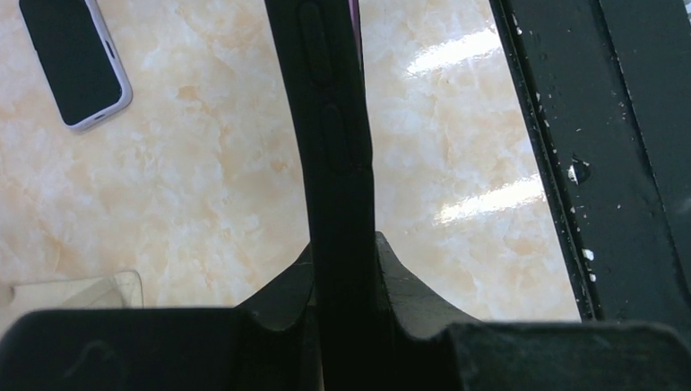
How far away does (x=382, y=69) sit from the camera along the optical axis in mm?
328

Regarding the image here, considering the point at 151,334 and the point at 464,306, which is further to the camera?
the point at 464,306

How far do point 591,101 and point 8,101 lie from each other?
0.548 metres

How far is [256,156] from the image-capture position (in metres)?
0.348

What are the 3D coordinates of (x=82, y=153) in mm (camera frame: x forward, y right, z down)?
(380, -260, -41)

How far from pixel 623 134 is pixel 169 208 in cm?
38.9

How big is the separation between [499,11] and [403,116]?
0.374ft

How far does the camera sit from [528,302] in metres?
0.308

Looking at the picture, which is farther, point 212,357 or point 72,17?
point 72,17

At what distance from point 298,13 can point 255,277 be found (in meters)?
0.316

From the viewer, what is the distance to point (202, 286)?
0.358 m

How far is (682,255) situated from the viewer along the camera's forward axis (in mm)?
282

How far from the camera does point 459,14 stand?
316mm

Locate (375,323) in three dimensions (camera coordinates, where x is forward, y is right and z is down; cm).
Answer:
(7.6, 0.6, 2.5)

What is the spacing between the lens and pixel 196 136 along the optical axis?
0.358 meters

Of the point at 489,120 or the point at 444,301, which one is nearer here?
the point at 444,301

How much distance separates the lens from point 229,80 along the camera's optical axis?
353 millimetres

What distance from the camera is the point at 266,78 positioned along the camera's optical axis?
1.136 ft

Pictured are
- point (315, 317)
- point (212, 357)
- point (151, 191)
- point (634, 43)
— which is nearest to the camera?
point (212, 357)

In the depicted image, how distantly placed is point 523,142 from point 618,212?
88mm

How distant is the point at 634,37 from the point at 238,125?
0.326 metres

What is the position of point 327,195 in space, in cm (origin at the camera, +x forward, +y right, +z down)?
(6.9, -0.3, 0.0)

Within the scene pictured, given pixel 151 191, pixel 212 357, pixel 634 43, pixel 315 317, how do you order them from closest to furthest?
pixel 212 357 → pixel 315 317 → pixel 634 43 → pixel 151 191
